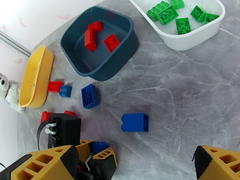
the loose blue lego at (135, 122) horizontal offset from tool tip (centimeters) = 0.2 left
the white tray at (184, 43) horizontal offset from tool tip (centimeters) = 8.8 right
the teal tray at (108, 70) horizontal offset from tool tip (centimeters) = 5.6 left
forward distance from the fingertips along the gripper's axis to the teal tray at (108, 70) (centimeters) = 20.9
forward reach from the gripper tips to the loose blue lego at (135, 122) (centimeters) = 11.9
